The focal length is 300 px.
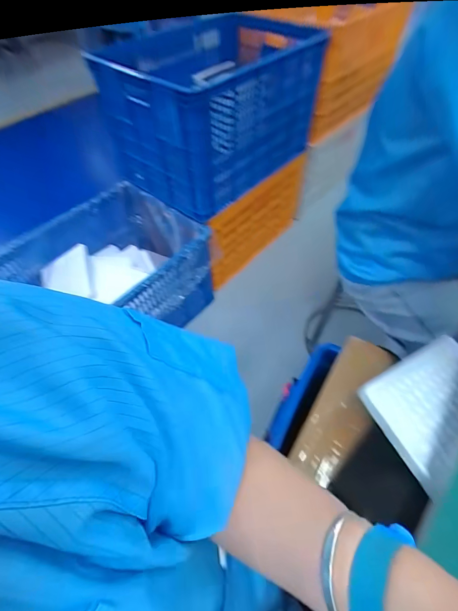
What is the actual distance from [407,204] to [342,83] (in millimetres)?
1015

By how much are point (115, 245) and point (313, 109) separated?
0.967 m

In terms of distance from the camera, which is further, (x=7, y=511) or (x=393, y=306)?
(x=393, y=306)

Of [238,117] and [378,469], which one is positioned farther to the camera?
[238,117]

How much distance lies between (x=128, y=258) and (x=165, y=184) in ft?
1.002

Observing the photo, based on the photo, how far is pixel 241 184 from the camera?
3.521 feet

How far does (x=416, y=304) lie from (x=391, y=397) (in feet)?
1.024

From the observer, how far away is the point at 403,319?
66.2cm

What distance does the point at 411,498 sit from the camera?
1.207 ft

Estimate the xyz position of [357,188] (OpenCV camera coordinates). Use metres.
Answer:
(0.263, -0.241, 0.623)

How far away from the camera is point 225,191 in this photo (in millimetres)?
1054

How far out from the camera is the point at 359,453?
42.7cm

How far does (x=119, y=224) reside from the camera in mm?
1221

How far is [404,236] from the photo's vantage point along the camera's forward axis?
1.942 feet

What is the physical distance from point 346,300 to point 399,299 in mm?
601

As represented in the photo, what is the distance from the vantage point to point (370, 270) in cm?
67.0

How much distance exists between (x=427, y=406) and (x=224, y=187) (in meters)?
0.872

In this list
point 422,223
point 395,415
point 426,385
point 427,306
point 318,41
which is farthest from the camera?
point 318,41

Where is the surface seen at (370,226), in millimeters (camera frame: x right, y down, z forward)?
(294, -164, 629)

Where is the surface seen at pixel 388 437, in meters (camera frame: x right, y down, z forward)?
(0.197, 0.164, 0.375)

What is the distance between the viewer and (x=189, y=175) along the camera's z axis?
3.167 ft

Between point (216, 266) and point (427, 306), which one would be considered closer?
point (427, 306)

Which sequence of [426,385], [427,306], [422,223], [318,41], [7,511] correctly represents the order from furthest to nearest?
[318,41] > [427,306] > [422,223] > [426,385] > [7,511]
